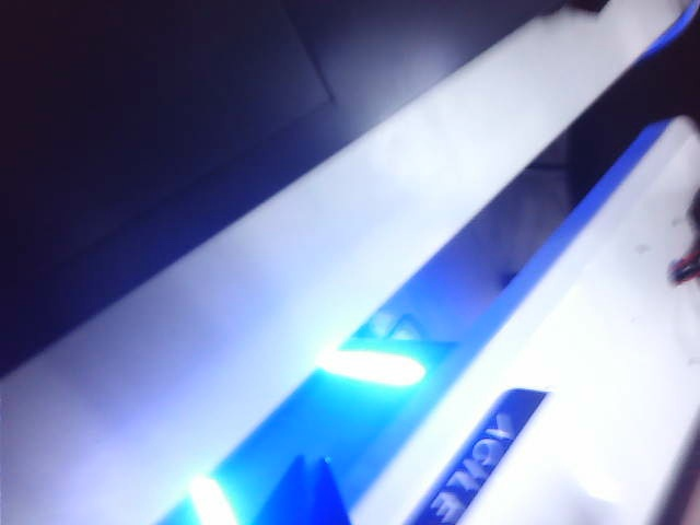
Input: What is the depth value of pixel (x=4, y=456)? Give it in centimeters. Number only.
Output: 9.2
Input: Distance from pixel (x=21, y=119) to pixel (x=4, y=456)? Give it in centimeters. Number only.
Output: 6.2
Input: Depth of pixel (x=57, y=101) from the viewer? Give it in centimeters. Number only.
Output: 9.4
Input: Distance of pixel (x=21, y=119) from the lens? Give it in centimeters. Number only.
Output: 9.1
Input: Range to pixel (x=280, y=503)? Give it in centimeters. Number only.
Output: 8.2
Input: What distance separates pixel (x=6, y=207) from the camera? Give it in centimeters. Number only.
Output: 9.0
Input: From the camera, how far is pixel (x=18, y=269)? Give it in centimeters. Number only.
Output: 9.2
